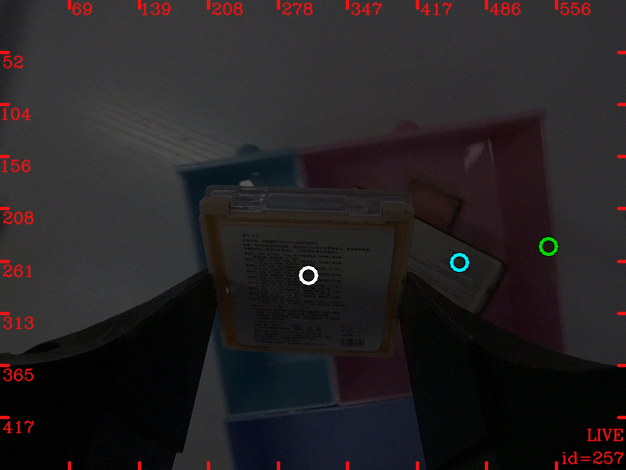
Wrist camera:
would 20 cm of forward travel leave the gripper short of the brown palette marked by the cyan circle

No

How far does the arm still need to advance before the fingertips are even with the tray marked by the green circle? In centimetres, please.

About 6.5 cm

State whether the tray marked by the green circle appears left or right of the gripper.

Right

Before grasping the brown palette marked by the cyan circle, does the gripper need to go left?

No

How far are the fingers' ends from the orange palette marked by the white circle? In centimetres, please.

About 1.4 cm

